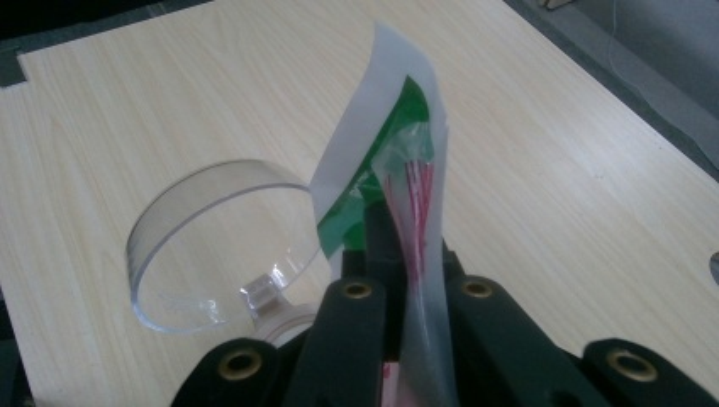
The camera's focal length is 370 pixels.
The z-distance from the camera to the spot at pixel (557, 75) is 0.432 m.
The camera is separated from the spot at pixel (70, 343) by 0.254 m.
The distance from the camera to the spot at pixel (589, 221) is 0.346 m.
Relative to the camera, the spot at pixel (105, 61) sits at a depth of 0.365 m.
